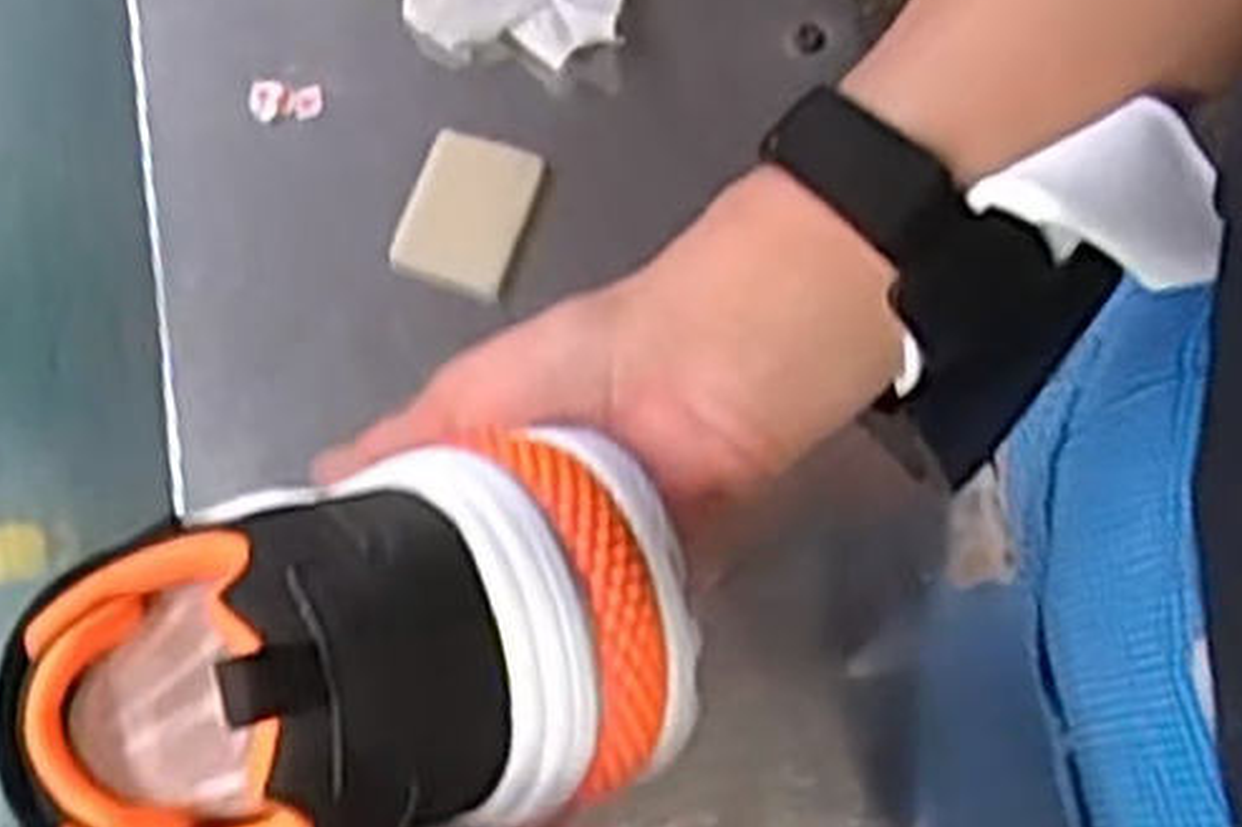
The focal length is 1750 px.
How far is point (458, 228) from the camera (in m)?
0.620
